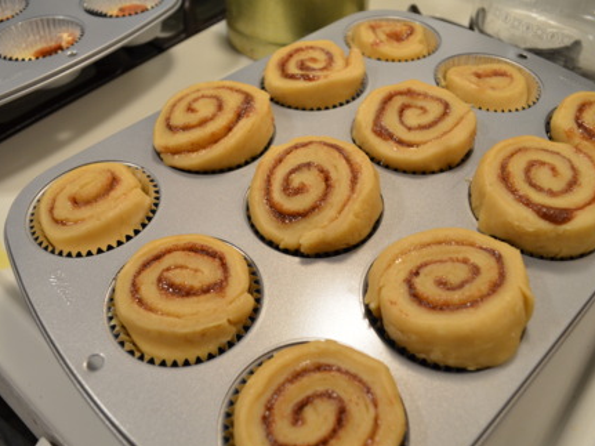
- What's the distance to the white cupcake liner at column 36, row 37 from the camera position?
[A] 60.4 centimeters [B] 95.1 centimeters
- A
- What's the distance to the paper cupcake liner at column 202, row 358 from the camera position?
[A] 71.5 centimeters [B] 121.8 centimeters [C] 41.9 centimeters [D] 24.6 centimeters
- C
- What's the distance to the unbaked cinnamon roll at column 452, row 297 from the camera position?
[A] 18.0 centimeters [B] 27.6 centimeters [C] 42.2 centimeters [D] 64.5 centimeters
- C
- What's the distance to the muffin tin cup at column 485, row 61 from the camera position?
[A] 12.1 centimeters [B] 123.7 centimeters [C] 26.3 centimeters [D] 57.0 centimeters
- D
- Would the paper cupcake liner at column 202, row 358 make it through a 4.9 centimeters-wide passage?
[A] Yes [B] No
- B
